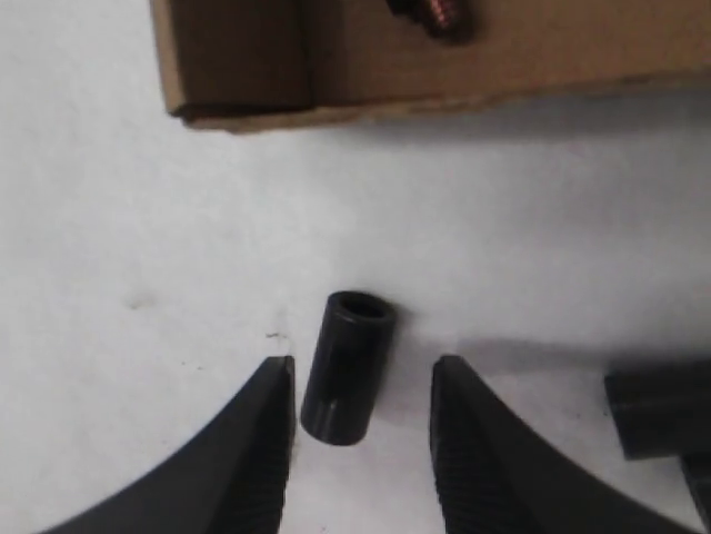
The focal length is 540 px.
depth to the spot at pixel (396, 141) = 12.9cm
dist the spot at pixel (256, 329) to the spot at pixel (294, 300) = 1.5cm
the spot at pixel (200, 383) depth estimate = 15.8cm
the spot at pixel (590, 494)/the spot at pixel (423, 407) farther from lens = The spot at pixel (423, 407)
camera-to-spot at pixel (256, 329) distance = 14.9cm
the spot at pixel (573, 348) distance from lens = 12.7cm
